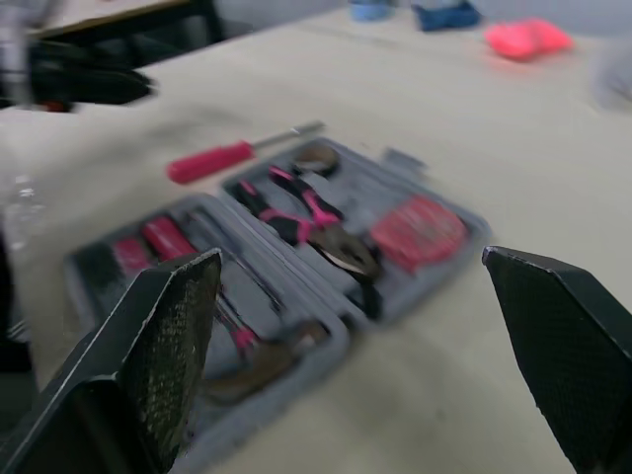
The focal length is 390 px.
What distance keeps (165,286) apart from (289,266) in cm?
18.7

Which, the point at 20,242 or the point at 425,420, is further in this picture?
the point at 20,242

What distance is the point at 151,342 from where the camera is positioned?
0.202 ft

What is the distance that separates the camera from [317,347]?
8.23 inches

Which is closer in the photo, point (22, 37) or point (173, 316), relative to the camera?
point (173, 316)

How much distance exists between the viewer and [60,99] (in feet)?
1.07

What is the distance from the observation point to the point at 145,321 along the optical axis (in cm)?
6.1

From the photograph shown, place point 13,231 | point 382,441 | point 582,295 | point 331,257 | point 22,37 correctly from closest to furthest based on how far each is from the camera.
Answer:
point 582,295 < point 382,441 < point 331,257 < point 22,37 < point 13,231

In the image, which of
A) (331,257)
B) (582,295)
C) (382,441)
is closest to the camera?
(582,295)

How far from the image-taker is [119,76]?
0.35m

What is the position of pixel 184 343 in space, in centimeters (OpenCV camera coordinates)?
(-2.6, 2.0, 7.4)

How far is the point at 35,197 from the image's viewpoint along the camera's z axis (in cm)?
39.0

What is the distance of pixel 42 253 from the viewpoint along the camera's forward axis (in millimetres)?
319

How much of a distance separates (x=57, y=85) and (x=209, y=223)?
178 millimetres

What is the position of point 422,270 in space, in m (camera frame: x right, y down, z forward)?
(0.063, 0.020, 0.241)

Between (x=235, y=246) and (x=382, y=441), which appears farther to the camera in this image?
(x=235, y=246)

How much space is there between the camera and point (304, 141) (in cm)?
37.0

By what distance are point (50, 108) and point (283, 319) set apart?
29.1 centimetres

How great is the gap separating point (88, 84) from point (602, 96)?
20.15 inches

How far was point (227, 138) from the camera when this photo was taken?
0.43 meters

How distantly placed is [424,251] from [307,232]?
0.08 m

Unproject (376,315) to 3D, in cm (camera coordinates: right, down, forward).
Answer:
(3.2, 4.3, 21.7)

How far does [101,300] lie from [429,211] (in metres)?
0.23
